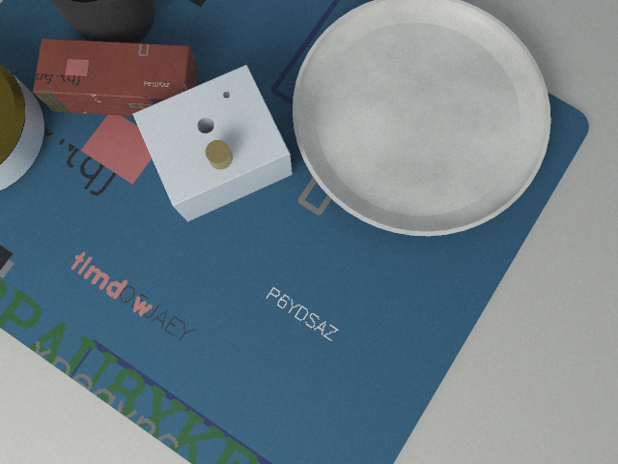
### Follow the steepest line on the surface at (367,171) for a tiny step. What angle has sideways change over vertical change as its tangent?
Approximately 90 deg.

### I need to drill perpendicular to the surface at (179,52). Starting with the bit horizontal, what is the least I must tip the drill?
Approximately 90 deg.

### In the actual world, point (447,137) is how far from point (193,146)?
Approximately 6.4 inches.

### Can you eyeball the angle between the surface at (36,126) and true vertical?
Approximately 0 deg.

